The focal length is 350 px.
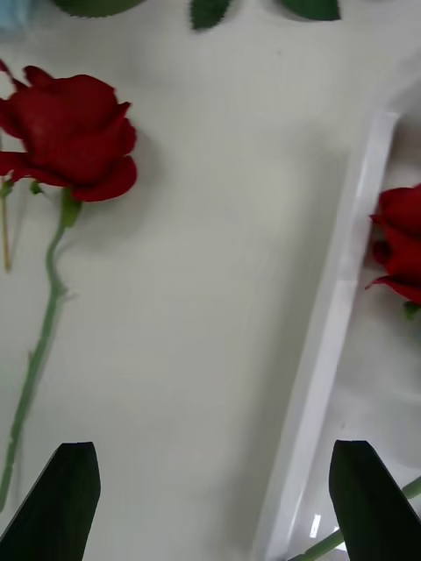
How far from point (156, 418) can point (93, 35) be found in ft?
0.939

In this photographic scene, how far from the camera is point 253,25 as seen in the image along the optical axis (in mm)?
239

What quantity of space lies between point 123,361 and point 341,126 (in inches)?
8.70

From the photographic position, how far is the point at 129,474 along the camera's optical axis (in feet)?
0.801

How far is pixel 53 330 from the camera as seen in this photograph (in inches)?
10.04

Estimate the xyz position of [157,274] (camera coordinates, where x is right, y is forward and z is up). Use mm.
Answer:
(-34, 245, 5)

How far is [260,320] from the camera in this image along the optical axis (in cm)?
23.4

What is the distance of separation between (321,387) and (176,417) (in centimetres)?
10.5

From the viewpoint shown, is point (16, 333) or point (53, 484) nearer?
point (53, 484)

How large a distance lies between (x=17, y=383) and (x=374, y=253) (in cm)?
26.8

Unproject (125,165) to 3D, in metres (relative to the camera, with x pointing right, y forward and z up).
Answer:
(-0.052, 0.225, 0.076)

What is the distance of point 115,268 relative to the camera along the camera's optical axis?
0.818 feet

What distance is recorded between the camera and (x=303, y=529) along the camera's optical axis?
0.715ft

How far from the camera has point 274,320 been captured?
0.233 meters

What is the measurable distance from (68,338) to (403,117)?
0.259 m

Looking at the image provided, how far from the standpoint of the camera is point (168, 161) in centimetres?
24.5

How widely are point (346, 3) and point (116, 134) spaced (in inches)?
7.07

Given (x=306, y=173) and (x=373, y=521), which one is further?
(x=306, y=173)

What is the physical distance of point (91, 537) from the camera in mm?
247

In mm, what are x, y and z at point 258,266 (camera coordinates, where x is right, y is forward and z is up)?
(36, 235, 10)
